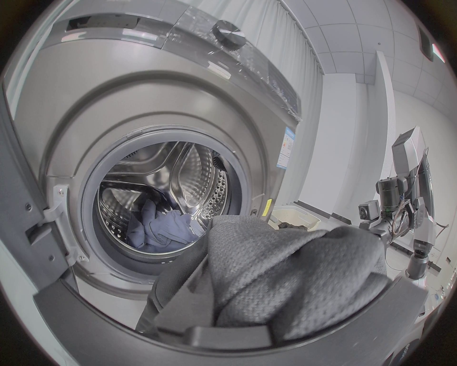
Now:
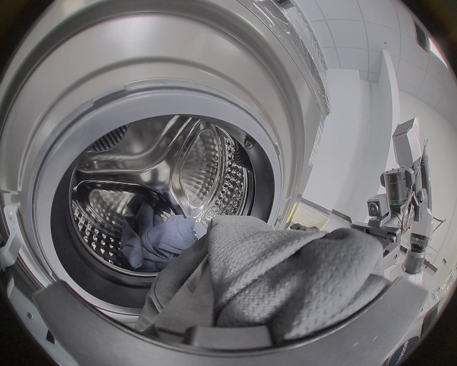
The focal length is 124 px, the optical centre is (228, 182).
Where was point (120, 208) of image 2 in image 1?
[127, 206]
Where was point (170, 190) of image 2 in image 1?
[170, 191]
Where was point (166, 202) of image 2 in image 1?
[167, 200]
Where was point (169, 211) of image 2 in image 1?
[169, 209]
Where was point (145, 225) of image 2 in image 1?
[148, 217]
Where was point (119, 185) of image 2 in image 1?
[127, 184]
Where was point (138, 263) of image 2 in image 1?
[141, 243]
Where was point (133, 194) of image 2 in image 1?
[139, 193]
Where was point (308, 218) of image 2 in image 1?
[301, 219]
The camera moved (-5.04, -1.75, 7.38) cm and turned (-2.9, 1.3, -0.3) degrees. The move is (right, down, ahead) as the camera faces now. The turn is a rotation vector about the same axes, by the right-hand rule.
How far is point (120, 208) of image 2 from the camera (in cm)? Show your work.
In image 1: (127, 206)
Lens distortion: too large to triangulate
Estimated depth ≈ 29.0 cm
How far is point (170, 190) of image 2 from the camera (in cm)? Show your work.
In image 1: (170, 191)
Lens distortion: small
Without the rotation = (170, 191) rotated by (2.9, -1.3, 0.3) degrees = (167, 184)
Disparity in y = 184 - 190 = -6 px, too small to triangulate
Estimated depth ≈ 36.3 cm
